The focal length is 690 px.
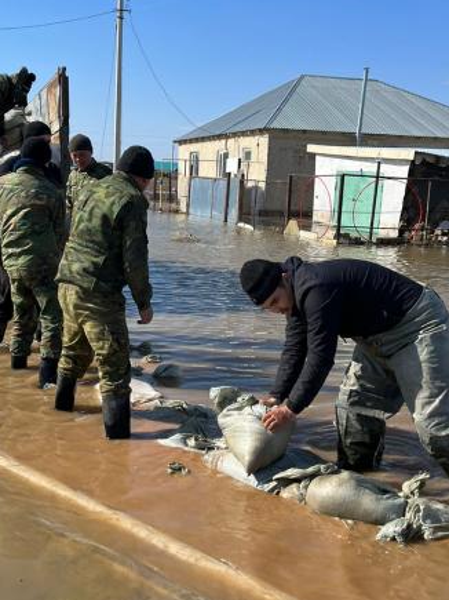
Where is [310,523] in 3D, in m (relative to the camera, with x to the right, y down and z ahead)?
(0.35, 0.91, 2.86)

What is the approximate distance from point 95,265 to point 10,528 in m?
1.37

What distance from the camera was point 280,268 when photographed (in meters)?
2.84

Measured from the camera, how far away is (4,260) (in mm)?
4528

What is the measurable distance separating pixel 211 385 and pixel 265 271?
2.33 meters

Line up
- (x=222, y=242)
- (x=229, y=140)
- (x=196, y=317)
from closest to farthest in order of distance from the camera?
(x=196, y=317) → (x=222, y=242) → (x=229, y=140)

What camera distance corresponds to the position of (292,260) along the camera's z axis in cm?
285

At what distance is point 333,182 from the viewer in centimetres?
1955

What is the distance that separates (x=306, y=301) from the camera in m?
2.78

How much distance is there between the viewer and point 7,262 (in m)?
4.51

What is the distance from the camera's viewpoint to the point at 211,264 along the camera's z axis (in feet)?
39.6

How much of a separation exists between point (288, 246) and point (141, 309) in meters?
12.6

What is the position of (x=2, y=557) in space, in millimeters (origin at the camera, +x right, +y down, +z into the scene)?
(-775, 896, 2379)

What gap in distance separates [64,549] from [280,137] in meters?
24.3

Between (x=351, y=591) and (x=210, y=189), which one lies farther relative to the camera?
(x=210, y=189)

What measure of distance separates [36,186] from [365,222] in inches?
546

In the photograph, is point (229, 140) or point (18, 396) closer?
point (18, 396)

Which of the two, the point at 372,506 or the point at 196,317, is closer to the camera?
the point at 372,506

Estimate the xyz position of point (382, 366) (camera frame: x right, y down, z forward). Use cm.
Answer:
(72, 30, 321)

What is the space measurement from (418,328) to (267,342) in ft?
11.0

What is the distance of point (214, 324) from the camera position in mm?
6940

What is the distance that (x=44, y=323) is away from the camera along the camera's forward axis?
14.5ft

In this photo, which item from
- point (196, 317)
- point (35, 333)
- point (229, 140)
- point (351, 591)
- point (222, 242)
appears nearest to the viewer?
point (351, 591)
